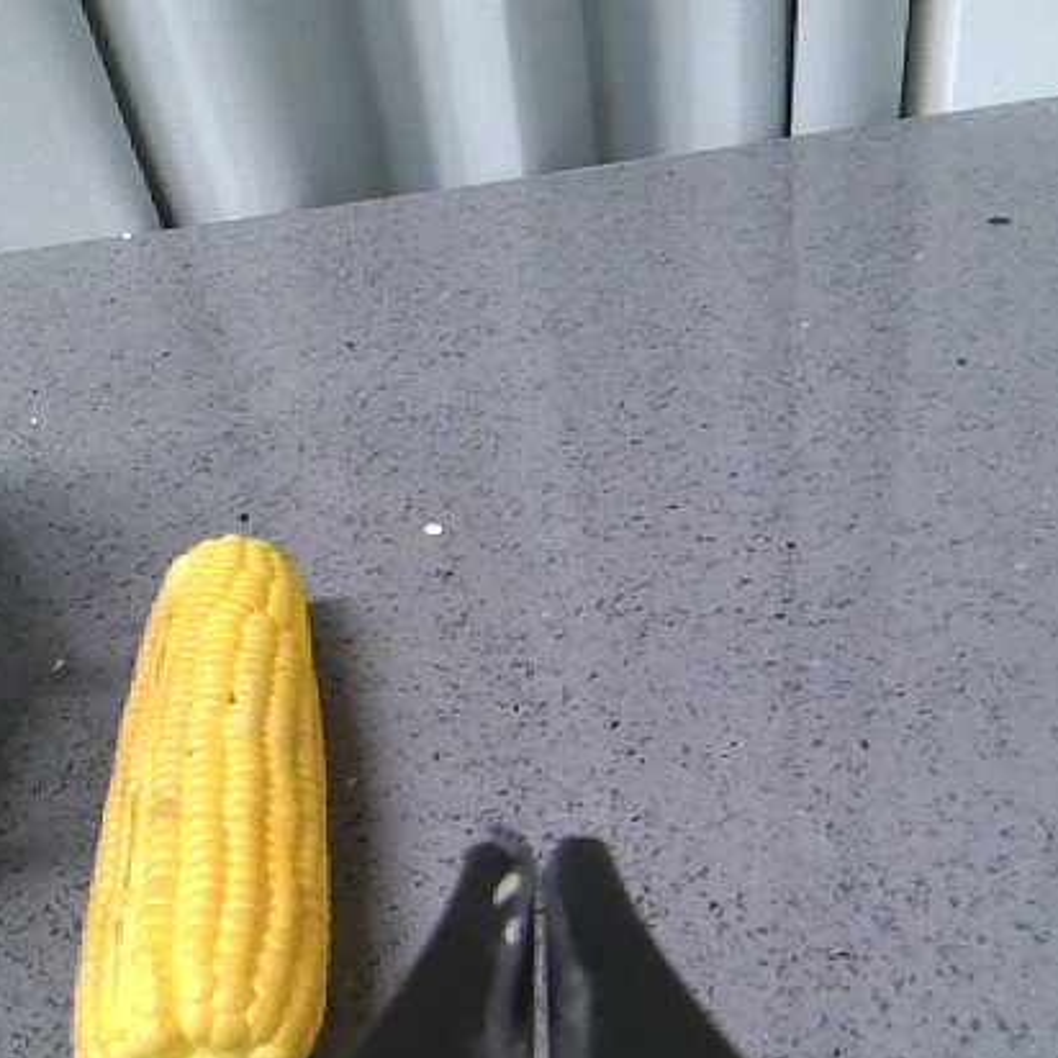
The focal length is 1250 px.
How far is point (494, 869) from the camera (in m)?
0.107
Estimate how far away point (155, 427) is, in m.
0.473
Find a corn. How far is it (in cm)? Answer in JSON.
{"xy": [204, 936], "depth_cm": 24.8}
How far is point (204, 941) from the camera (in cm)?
24.7
